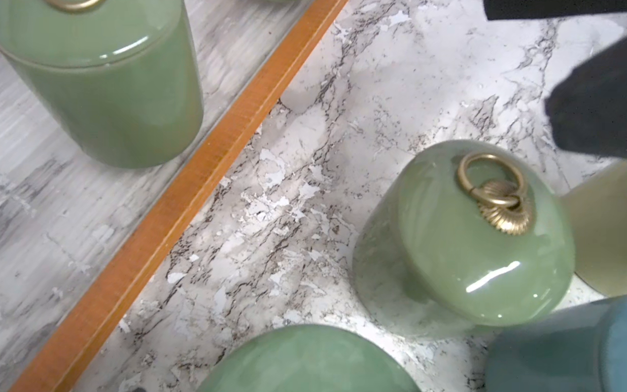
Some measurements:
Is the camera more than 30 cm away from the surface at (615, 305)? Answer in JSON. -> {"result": false}
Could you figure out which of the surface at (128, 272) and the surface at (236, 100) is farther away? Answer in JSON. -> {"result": "surface at (236, 100)"}
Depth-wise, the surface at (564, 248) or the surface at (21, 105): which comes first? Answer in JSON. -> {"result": "surface at (564, 248)"}
